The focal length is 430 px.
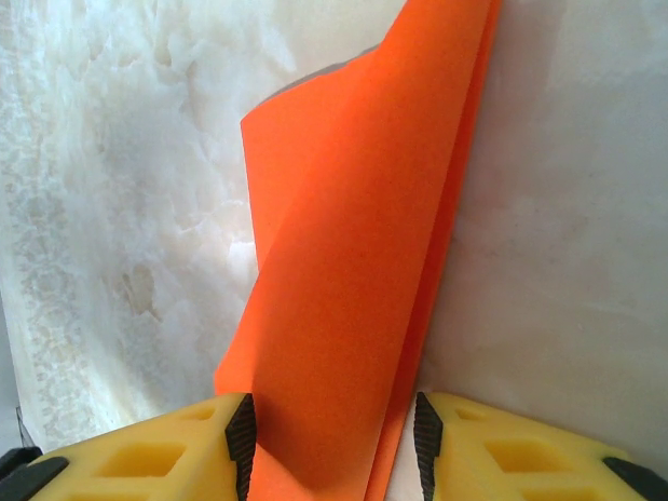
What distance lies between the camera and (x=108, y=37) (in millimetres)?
190

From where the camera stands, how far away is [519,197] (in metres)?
0.07

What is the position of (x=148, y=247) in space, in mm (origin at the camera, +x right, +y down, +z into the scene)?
(-85, -1, 193)

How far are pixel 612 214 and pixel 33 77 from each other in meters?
0.36

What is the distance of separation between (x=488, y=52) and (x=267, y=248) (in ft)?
0.25

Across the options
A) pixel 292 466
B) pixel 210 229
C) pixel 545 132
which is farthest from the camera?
pixel 210 229

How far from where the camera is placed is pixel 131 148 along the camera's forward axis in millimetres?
191

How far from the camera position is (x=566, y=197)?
69mm

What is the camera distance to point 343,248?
0.275 ft

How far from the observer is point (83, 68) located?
0.22m

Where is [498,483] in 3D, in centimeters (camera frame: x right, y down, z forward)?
(2.3, 3.2, 5.8)

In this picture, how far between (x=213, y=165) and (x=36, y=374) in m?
0.47

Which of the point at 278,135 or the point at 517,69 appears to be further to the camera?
the point at 278,135

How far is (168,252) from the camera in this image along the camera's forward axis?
0.585 feet

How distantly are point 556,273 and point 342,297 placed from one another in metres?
0.04

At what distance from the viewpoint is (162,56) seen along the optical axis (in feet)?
0.52

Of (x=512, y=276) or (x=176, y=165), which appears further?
(x=176, y=165)

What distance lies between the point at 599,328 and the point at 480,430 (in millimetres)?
26

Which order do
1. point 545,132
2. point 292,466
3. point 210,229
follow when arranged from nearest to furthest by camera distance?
point 545,132
point 292,466
point 210,229

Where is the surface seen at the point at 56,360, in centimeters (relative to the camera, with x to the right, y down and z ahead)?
(-24.9, 9.8, 37.7)

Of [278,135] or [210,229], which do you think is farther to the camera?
[210,229]

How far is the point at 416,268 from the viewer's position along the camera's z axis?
8.0cm
